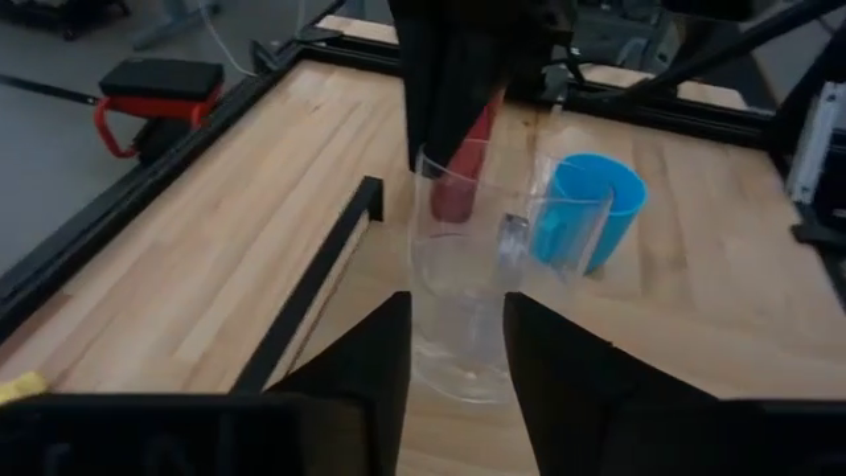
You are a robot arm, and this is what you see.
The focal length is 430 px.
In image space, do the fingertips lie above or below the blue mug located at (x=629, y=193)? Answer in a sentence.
In the photo, the fingertips are below the blue mug located at (x=629, y=193).
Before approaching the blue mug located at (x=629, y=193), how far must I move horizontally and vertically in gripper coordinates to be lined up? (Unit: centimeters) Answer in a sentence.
The sideways and vertical offset from the gripper's axis to the blue mug located at (x=629, y=193) is 18.7 centimeters to the right and 4.2 centimeters down.
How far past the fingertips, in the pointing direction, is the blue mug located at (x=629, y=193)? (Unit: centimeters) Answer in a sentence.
The approach-axis offset between the TCP and the blue mug located at (x=629, y=193) is 31.0 centimeters.
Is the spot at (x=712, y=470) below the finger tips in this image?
Yes.
